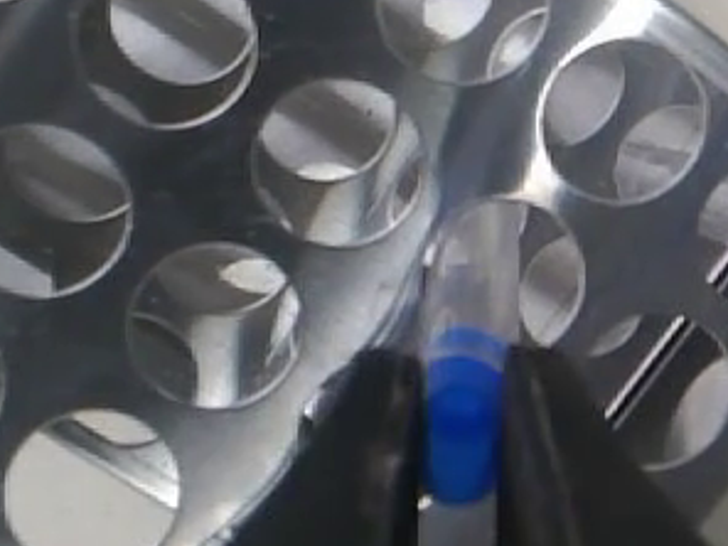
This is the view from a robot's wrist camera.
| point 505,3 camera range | 148 mm |
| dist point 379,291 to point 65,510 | 124 mm |
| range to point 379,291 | 159 mm |
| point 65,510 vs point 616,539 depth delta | 174 mm |
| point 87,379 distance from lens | 161 mm |
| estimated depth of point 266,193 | 157 mm |
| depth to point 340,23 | 149 mm |
